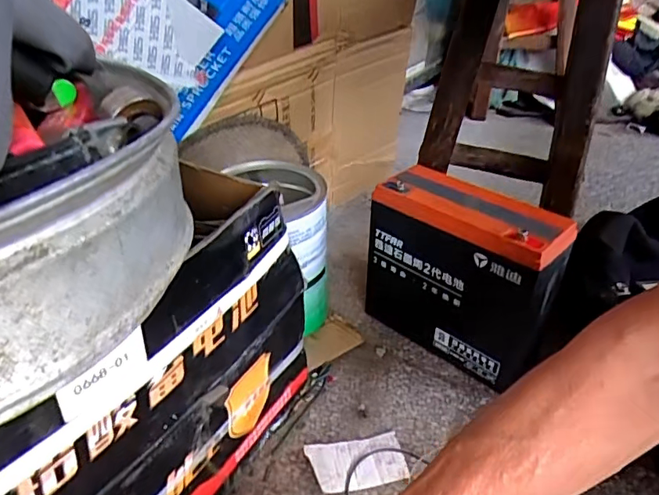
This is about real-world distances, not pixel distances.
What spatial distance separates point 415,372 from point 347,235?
27.6 centimetres

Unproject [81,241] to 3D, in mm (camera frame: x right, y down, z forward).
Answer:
(-91, -2, 190)

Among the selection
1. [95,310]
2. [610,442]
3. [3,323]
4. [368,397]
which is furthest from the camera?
[368,397]

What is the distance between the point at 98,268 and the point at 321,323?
1.288ft

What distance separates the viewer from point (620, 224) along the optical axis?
66.3cm

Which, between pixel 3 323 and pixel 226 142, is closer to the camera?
pixel 3 323

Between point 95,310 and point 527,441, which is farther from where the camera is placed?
point 527,441

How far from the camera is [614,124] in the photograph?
1.139 m

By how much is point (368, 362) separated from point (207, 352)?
245 millimetres

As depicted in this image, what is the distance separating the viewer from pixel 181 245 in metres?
0.261

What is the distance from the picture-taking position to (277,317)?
41.1cm

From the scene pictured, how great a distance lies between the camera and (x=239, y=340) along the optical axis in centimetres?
37.0

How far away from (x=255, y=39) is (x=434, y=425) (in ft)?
1.293

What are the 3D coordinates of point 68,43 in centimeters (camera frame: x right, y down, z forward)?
(-12.1, -9.5, 23.9)

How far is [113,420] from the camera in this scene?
0.281m

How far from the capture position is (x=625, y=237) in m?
0.655

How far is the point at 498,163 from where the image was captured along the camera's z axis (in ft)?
1.854

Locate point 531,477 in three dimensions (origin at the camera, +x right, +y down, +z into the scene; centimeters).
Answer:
(10.5, 11.9, 26.8)

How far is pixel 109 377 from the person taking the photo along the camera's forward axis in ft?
0.884

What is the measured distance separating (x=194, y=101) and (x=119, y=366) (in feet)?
0.918

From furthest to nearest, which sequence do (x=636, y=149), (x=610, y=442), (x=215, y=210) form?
(x=636, y=149), (x=215, y=210), (x=610, y=442)

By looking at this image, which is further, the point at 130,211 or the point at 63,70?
the point at 63,70

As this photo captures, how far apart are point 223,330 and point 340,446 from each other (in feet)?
0.601
